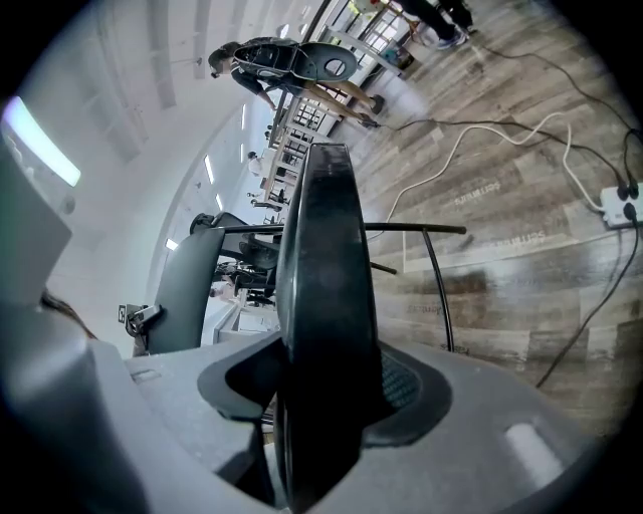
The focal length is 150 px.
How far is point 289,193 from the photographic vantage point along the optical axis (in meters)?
3.88

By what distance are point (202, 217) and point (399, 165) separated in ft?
4.69

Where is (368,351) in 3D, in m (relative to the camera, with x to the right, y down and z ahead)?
(0.027, 0.058, 0.082)

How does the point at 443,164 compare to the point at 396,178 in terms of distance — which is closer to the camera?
the point at 443,164

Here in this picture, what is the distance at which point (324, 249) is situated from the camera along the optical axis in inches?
4.15

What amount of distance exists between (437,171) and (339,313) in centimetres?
76.4

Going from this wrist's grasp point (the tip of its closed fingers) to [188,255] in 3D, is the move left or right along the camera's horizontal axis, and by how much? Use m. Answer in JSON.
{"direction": "left", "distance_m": 0.368}

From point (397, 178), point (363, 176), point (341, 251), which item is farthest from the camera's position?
point (363, 176)

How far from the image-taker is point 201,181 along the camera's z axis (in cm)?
346.6

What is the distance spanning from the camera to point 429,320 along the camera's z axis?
0.46 meters

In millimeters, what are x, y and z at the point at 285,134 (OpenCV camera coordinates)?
(-655, -2130, 2122)

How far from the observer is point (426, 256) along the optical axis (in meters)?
0.53

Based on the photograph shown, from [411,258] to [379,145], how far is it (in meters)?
0.91

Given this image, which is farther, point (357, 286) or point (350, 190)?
point (350, 190)

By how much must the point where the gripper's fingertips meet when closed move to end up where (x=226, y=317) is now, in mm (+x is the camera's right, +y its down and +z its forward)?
(-692, 377, 827)

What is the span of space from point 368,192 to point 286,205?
8.283 feet

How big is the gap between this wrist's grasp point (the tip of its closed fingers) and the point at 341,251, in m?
0.06

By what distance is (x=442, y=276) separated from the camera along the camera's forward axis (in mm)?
451

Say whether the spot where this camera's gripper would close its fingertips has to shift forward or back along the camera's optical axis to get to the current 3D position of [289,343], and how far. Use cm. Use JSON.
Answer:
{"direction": "back", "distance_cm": 2.2}

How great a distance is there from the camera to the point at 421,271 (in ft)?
1.76

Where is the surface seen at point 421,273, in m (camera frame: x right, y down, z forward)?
(0.384, 0.062, 0.533)

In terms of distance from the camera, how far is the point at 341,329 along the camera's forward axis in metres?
0.09

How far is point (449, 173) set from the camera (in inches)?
18.11

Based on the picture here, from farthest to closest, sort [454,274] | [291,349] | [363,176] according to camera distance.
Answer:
1. [363,176]
2. [454,274]
3. [291,349]

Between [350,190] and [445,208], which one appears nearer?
[350,190]

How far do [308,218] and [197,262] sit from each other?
0.38 m

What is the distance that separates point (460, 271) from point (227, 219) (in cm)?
153.6
